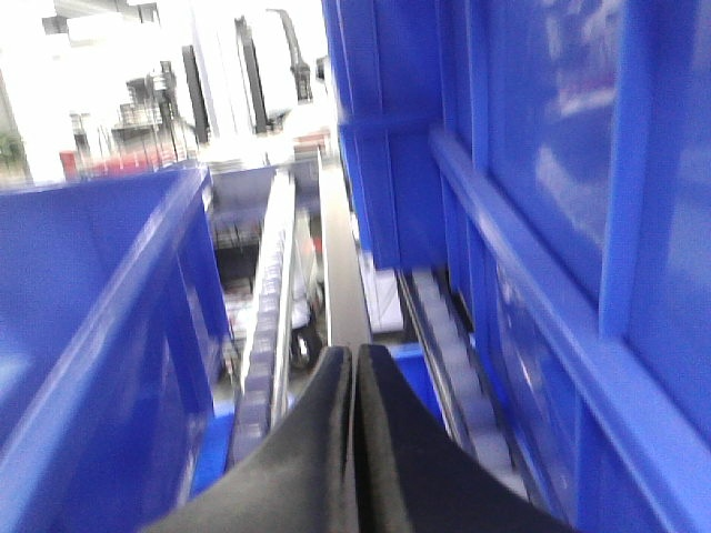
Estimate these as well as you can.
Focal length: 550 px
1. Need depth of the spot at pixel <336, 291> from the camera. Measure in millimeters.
544 millimeters
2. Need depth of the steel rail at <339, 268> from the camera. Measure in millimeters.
587 millimeters
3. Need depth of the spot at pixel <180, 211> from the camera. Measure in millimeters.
377 millimeters
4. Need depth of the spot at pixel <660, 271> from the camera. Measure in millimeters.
167 millimeters
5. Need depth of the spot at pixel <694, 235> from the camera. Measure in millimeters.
149 millimeters
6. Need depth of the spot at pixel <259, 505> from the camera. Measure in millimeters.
63 millimeters
